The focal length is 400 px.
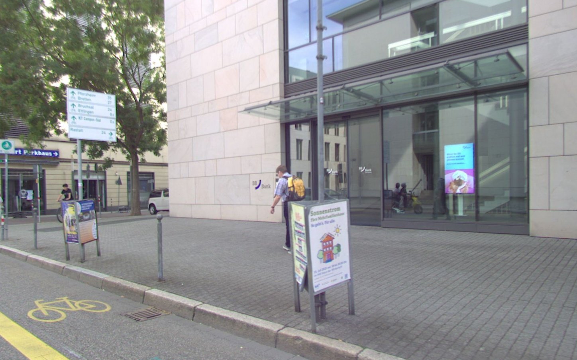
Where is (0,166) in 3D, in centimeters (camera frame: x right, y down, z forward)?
(-2025, -91, 2671)

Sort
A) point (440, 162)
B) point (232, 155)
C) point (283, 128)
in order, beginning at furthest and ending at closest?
point (440, 162)
point (232, 155)
point (283, 128)

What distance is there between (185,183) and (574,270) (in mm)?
14012

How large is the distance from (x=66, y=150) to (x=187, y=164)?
19104mm

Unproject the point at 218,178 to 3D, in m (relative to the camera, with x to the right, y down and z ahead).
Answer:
(-2.76, -0.07, 15.57)

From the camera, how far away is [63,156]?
30308mm

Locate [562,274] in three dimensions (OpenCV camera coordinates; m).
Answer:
(3.79, 1.28, 5.75)

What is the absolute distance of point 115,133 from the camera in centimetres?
849

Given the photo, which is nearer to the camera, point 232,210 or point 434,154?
point 232,210

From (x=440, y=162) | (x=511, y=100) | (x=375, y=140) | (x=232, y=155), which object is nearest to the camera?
(x=232, y=155)

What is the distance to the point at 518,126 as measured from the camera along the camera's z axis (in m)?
24.7

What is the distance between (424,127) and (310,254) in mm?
25275

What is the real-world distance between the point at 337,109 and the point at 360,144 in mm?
21240

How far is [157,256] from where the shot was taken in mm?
8018

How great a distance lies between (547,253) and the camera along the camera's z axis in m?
7.13

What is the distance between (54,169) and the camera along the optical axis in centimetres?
2970

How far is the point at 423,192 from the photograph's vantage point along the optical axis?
29713 millimetres

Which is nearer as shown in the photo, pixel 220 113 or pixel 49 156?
pixel 220 113

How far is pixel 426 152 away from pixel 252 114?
747 inches

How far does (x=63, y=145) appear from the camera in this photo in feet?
99.5

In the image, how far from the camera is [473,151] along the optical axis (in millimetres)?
26400

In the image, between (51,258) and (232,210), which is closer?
(51,258)

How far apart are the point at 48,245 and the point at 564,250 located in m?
12.0
